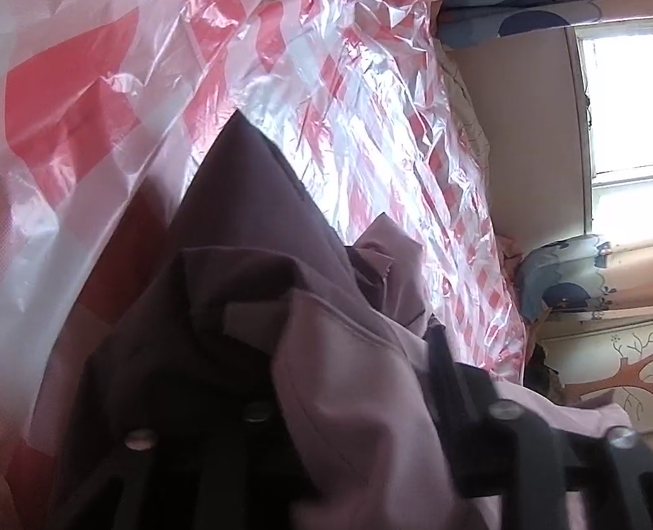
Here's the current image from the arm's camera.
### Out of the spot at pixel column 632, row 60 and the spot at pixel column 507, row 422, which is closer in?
The spot at pixel column 507, row 422.

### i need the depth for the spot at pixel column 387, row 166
54.8 centimeters.

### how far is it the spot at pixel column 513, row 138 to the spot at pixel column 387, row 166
78.5 centimeters.

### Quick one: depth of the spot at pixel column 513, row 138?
108.8 centimeters.

